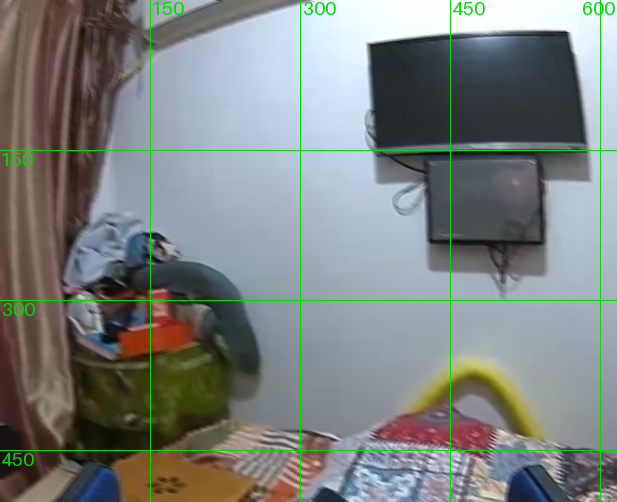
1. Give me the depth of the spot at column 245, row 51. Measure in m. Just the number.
1.94
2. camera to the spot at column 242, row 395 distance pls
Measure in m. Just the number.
1.94
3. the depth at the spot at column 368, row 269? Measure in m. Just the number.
1.71
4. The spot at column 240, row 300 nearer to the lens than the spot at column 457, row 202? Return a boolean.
False
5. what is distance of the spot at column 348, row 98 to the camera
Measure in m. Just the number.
1.74
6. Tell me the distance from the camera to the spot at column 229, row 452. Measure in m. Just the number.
1.07
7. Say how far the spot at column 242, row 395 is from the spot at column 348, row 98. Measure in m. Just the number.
1.30
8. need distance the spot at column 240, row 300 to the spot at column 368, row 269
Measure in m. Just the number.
0.51
